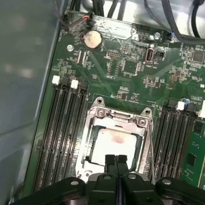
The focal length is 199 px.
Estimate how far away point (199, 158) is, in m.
0.20
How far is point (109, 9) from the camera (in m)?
0.24
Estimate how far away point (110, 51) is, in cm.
22.8
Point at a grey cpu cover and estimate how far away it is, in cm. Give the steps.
Pixel: (118, 119)
Edge pixels: (81, 138), (152, 139)
Size in pixels = √((152 - 81)² + (139 - 138)²) = 71 px
Physical size ≈ 7.8 cm
Distance from the camera = focal length · physical size / size in pixels = 199 · 7.8 / 71 = 21.9 cm
